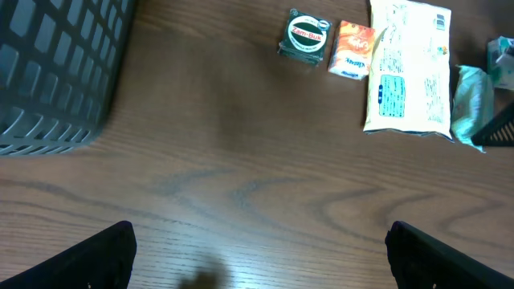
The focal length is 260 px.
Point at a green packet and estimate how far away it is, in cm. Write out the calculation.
Position in the image: (302, 45)
Edge pixels: (298, 58), (312, 16)
Span in the image = √((312 − 298)² + (58 − 16)²) = 44 px
Actual span ≈ 6.4 cm
Distance from the camera = focal length × actual span ÷ span in the image = 260 × 6.4 ÷ 44 = 37.8 cm
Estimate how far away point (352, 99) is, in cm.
38.5
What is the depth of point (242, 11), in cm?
38.3
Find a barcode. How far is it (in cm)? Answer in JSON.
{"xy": [439, 20], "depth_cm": 37.7}
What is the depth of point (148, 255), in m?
0.325
